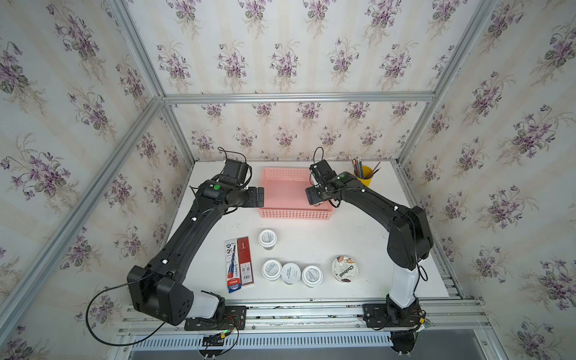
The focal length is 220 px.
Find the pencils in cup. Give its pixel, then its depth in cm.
(357, 163), 99.8 cm
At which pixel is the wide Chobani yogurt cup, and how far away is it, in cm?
(345, 269), 80.8 cm
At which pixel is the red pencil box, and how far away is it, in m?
(246, 268), 0.843 m
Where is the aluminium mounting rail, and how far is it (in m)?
(309, 318), 0.760 m
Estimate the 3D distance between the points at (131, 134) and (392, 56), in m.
1.022
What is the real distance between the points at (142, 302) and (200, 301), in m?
0.147
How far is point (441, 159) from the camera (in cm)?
98.0
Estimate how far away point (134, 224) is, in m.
0.816
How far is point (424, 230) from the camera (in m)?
0.513
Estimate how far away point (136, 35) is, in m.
0.771
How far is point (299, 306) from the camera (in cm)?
78.3
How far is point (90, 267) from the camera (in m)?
0.632
